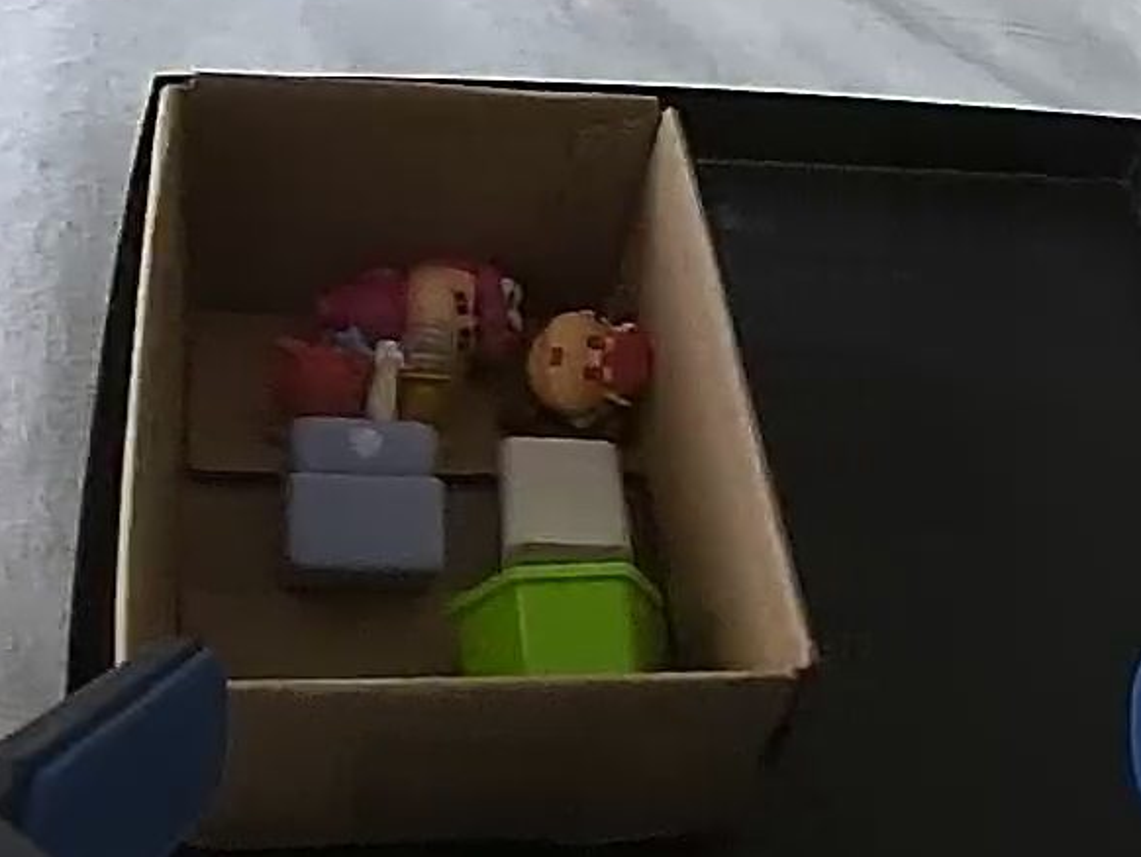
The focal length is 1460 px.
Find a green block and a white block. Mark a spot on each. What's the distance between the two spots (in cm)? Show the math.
Green block: pixel (544, 622), depth ≈ 32.9 cm
White block: pixel (565, 489), depth ≈ 38.9 cm
Difference across the image ≈ 2.3 cm
Depth difference = 38.9 − 32.9 = 6.0 cm
Distance = √(difference across the image² + depth difference²) = √(2.3² + 6.0²) = 6.4 cm
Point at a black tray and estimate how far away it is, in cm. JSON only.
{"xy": [1045, 453], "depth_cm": 46.6}
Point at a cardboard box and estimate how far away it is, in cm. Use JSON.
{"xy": [283, 189], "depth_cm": 40.3}
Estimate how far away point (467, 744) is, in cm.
28.7
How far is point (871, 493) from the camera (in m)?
0.44
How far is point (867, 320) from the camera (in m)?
0.50
